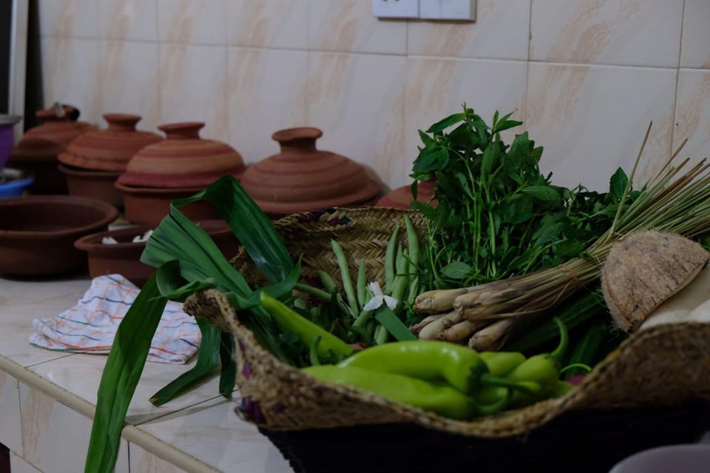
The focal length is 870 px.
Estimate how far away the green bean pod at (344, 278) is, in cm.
111.4
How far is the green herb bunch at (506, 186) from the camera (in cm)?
102.1
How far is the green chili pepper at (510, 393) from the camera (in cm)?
70.6
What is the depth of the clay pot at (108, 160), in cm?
185.8
